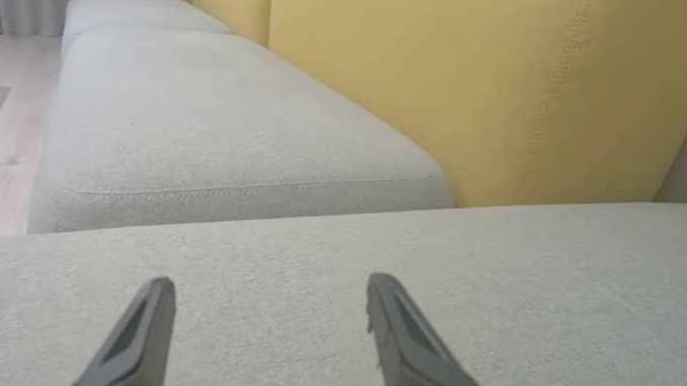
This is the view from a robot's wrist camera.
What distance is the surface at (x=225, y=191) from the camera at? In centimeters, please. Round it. 58 centimeters
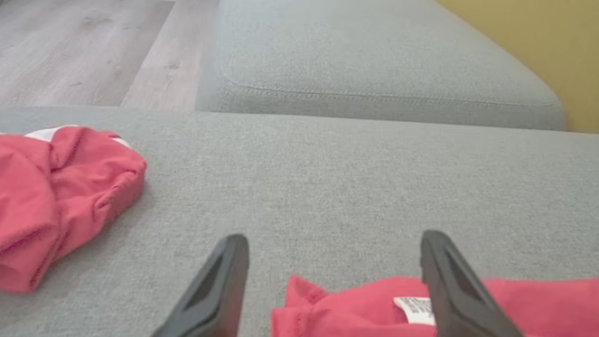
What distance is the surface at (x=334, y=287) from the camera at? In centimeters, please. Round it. 24 centimeters
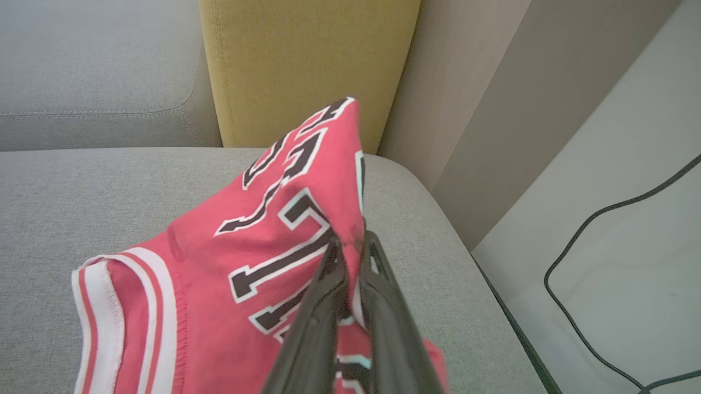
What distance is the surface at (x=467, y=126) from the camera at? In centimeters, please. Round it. 37 centimeters
